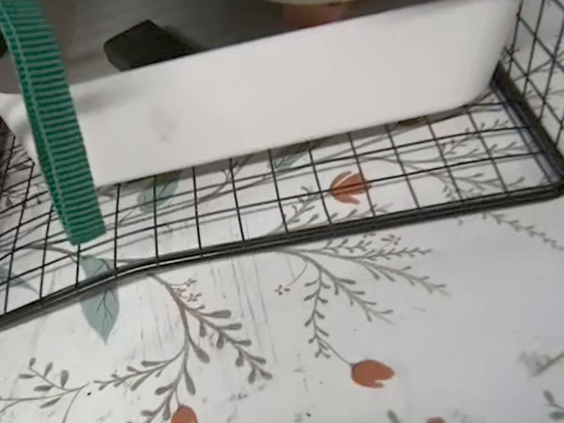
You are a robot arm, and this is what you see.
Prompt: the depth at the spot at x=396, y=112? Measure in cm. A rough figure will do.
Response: Approximately 22 centimetres

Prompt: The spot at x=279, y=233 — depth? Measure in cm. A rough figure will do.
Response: Approximately 21 centimetres

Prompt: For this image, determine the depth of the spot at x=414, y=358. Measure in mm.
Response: Approximately 173 millimetres

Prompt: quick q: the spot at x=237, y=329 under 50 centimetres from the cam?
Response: Yes

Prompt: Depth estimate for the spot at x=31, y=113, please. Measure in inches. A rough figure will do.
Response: Approximately 6 inches

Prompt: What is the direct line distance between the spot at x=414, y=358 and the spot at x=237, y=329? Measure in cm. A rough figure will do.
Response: Approximately 6 centimetres

